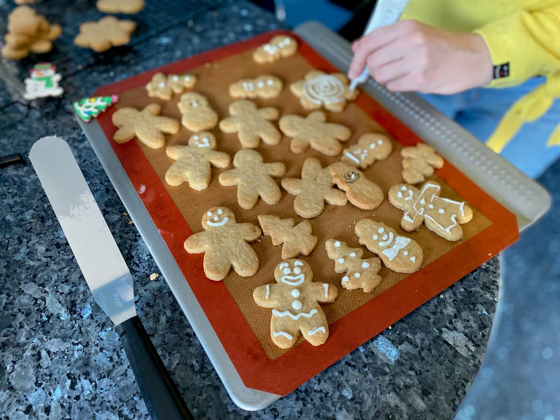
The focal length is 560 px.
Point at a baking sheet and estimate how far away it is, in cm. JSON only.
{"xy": [220, 293], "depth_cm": 52.2}
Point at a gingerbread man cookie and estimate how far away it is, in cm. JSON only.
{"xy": [296, 304], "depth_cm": 51.0}
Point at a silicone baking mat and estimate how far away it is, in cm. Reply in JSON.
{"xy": [333, 223], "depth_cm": 57.8}
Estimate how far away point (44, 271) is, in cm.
53.4
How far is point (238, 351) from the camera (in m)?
0.492
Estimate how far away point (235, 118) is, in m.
0.658
